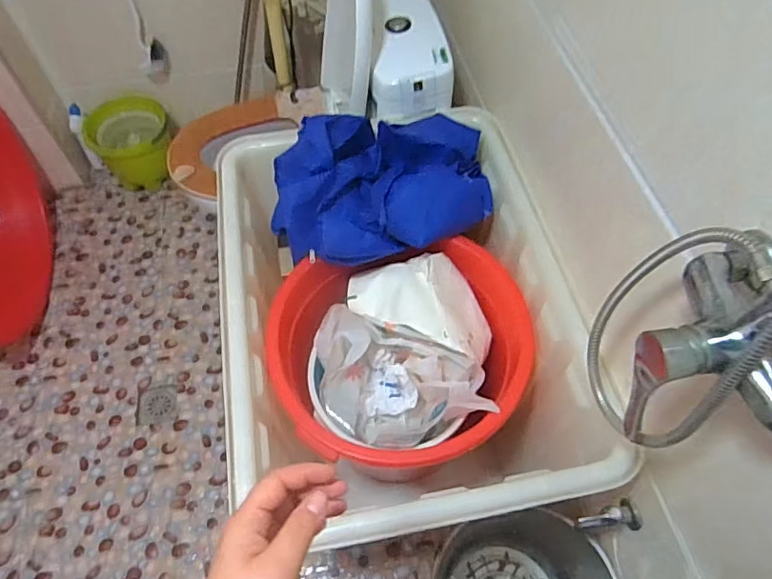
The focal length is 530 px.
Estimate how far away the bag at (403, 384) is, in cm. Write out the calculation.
Opposite edges: (314, 343), (498, 410)
Real size ≈ 37.2 cm
Size in pixels = √((498 - 314)² + (410 - 343)²) = 196 px
Depth = focal length · real size / size in pixels = 530 · 37.2 / 196 = 100.6 cm
